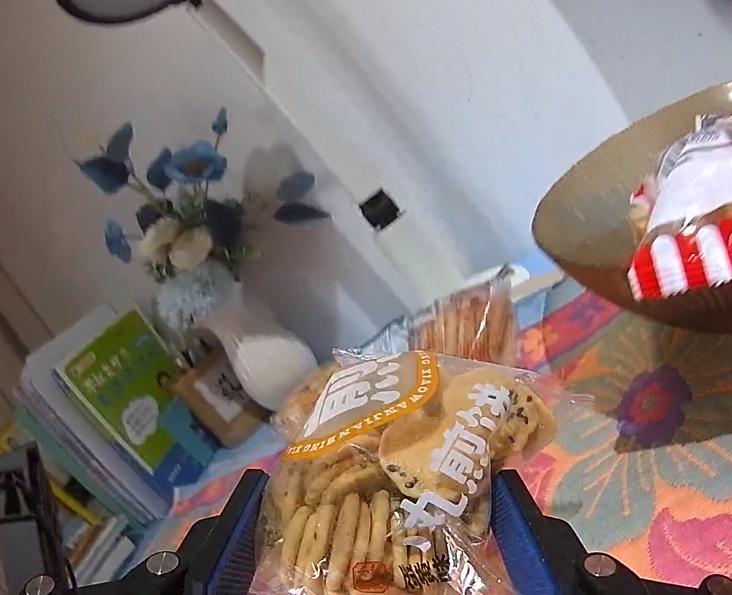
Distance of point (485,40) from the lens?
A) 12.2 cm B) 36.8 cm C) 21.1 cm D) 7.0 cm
B)
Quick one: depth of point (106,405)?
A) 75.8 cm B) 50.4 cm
B)
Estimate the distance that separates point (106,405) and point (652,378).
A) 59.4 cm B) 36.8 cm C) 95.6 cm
A)
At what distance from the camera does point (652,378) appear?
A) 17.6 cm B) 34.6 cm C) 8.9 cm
A)
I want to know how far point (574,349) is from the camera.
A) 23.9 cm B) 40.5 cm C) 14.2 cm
A)
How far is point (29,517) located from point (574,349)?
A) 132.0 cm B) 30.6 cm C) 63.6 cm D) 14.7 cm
B)
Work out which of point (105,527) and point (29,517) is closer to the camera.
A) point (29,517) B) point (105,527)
A)
